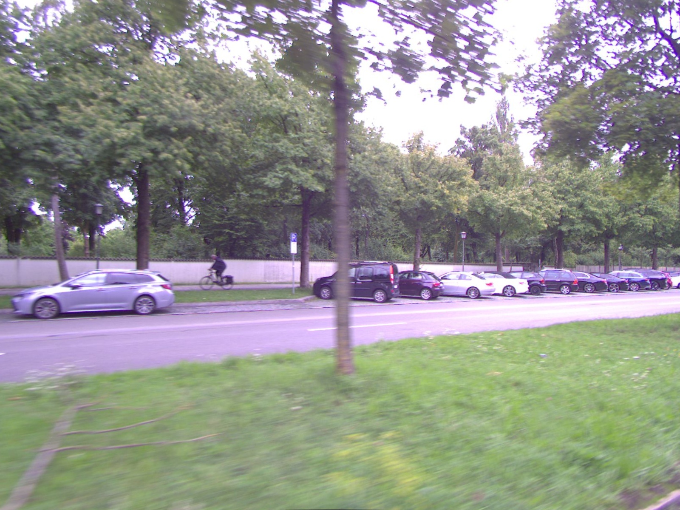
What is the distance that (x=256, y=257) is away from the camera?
3219cm

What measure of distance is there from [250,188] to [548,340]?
54.6ft

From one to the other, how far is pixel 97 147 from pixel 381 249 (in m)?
29.3

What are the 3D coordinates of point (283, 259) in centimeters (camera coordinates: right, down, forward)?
(-451, 38, 3337)

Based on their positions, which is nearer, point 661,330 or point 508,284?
point 661,330

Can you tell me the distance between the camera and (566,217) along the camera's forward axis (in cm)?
3231

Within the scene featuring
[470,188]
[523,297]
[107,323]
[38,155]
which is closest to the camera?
[107,323]

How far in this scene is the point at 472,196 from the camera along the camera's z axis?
2868 centimetres

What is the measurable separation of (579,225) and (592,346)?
2946cm

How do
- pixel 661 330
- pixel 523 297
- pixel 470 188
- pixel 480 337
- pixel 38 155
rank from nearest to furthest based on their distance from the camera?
pixel 480 337 → pixel 661 330 → pixel 38 155 → pixel 523 297 → pixel 470 188

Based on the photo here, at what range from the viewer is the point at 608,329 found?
8.40 metres

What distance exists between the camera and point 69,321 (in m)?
11.0

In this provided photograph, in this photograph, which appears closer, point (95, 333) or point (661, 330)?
point (661, 330)

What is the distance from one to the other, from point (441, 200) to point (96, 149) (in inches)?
690

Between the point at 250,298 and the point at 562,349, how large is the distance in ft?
44.7

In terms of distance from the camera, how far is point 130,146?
1322cm

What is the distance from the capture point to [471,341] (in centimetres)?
712

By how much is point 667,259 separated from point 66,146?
300ft

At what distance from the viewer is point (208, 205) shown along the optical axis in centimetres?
3111

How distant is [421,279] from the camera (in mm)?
21531

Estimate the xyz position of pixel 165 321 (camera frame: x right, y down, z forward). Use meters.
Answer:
(-4.60, 1.69, 11.00)

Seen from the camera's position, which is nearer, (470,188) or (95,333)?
(95,333)

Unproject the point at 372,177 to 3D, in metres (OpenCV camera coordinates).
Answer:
(1.55, -3.50, 19.86)
